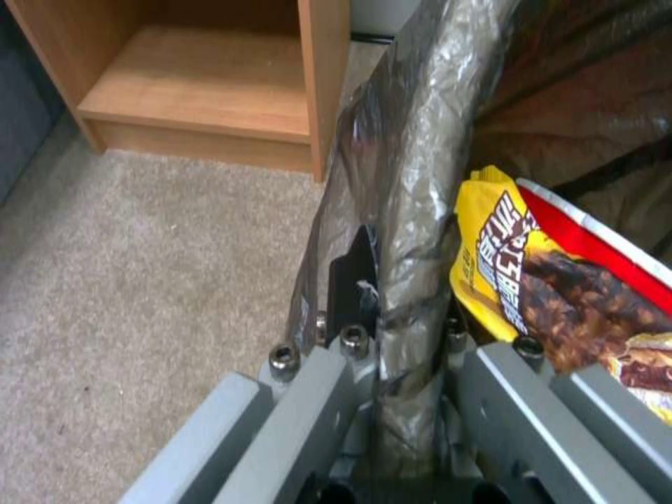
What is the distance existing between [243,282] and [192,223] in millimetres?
118

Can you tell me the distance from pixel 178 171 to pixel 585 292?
0.547m

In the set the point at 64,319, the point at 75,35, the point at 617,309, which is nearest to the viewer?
the point at 617,309

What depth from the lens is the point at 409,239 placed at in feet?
0.299

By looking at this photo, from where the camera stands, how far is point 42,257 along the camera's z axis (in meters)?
0.477

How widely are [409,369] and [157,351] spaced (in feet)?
1.316

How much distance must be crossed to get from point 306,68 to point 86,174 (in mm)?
392

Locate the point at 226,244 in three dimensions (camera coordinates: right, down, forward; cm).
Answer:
(-15.3, -1.2, 48.2)

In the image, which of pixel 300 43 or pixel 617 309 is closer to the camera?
pixel 617 309

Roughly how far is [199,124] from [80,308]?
244mm

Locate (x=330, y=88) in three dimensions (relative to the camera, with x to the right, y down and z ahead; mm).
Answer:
(-6, -200, 541)

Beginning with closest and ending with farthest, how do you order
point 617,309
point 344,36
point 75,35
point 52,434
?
point 617,309 → point 52,434 → point 75,35 → point 344,36

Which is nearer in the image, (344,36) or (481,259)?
(481,259)

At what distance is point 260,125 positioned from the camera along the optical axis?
0.493 metres

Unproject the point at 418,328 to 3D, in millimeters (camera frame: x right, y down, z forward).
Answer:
(23, 15, 93)

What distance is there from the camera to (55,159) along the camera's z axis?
1.847ft

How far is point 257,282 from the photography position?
45.2 centimetres

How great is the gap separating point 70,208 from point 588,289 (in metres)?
0.637

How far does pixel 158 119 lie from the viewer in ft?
1.658

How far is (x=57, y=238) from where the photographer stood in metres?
0.492

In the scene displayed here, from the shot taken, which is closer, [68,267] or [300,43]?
[68,267]

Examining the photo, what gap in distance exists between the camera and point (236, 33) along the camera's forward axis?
60.4 centimetres

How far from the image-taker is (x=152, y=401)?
386mm
